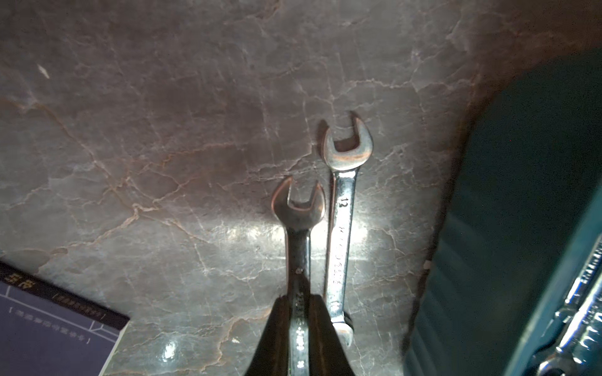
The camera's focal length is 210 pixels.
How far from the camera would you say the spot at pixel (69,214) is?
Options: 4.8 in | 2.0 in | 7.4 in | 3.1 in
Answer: 4.8 in
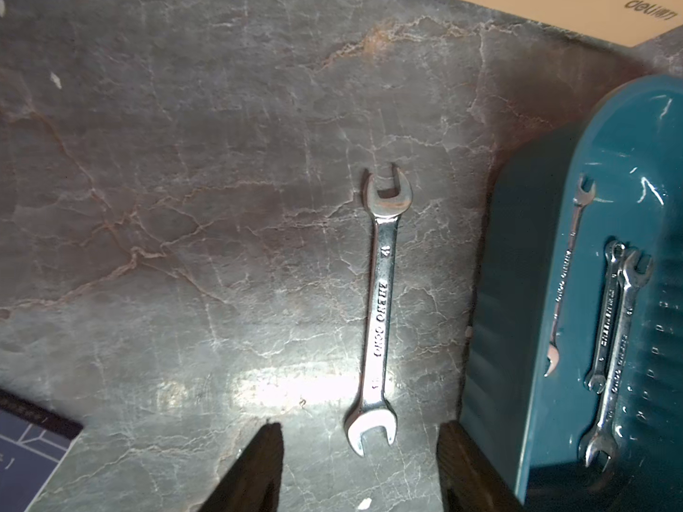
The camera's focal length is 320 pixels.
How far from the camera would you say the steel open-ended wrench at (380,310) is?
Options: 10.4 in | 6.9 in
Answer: 6.9 in
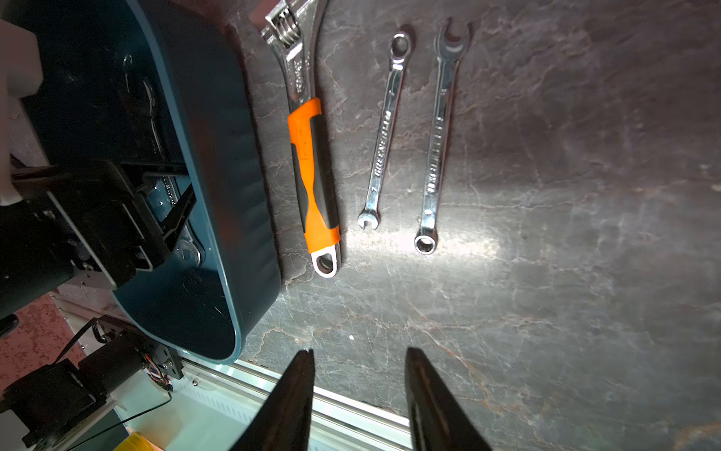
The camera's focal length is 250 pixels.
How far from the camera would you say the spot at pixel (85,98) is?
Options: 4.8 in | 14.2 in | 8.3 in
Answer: 8.3 in
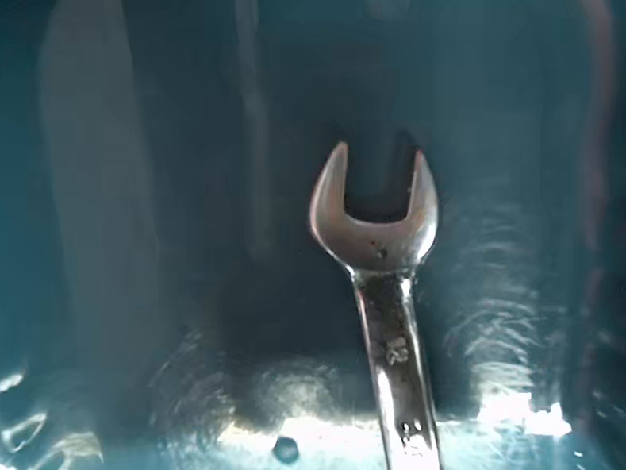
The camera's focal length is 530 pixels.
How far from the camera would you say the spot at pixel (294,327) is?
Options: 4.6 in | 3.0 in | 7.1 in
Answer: 4.6 in
